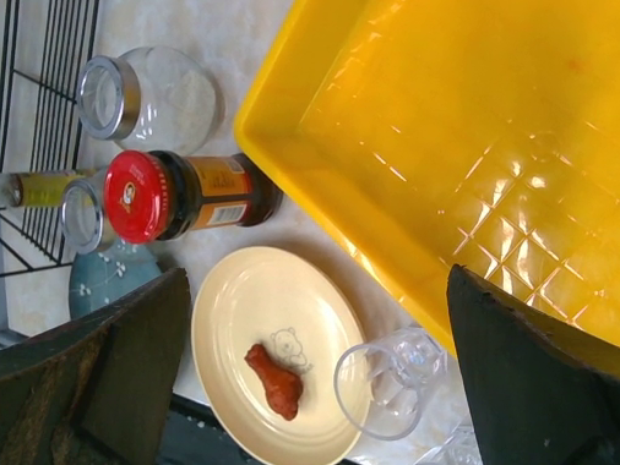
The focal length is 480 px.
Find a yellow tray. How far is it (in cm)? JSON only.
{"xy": [485, 94], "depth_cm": 32.5}
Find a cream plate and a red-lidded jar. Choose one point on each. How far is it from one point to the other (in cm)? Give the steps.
Cream plate: pixel (265, 296), depth: about 44.1 cm
Red-lidded jar: pixel (162, 195), depth: about 31.9 cm
Difference in the image plane: about 10.3 cm
Depth difference = 44.1 - 31.9 = 12.2 cm
Total distance = sqrt(difference in the image plane^2 + depth difference^2) = sqrt(10.3^2 + 12.2^2) = 16.0 cm
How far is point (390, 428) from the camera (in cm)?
37.7
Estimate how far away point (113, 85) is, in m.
0.387
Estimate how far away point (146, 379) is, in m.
0.111
